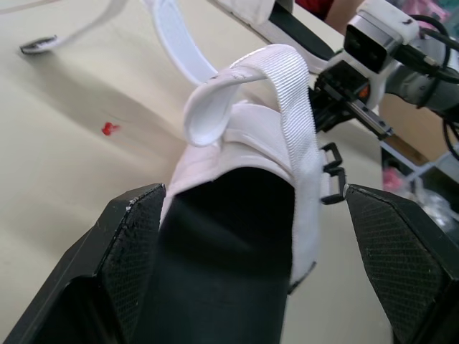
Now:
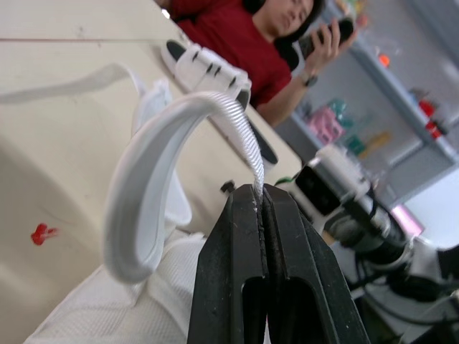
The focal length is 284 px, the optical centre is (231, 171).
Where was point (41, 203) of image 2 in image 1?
[105, 109]
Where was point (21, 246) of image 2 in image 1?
[96, 136]
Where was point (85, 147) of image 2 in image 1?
[134, 69]
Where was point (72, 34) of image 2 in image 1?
out of view
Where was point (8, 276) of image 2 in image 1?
[90, 152]
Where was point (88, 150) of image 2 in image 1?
[136, 70]
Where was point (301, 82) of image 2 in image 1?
out of view
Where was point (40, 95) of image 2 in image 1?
[92, 35]
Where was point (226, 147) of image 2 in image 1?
hidden
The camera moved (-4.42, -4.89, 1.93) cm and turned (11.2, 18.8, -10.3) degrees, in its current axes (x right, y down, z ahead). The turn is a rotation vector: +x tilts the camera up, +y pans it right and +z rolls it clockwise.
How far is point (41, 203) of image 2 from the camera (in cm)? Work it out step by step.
In image 1: (105, 109)
Lens distortion: small
Without the rotation = (105, 109) rotated by (-11.2, -18.8, 10.3) degrees = (-11, 123)
Parallax in y = 123 - 203 = -80 px
Pixels from centre = 123 - 171 = -48 px
Depth = (focal length * move down - pixels from centre * move ahead) / parallax = (284 * (-4.89) - (-48) * 1.93) / (-80) = (-1388.76 - (-92.64)) / (-80) = -1296.12 / (-80) = 16.2 cm
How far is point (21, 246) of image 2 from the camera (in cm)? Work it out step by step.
In image 1: (96, 136)
Lens distortion: small
Without the rotation = (96, 136) rotated by (-11.2, -18.8, 10.3) degrees = (-35, 151)
Parallax in y = 151 - 246 = -95 px
Pixels from centre = 151 - 171 = -20 px
Depth = (focal length * move down - pixels from centre * move ahead) / parallax = (284 * (-4.89) - (-20) * 1.93) / (-95) = (-1388.76 - (-38.6)) / (-95) = -1350.16 / (-95) = 14.2 cm
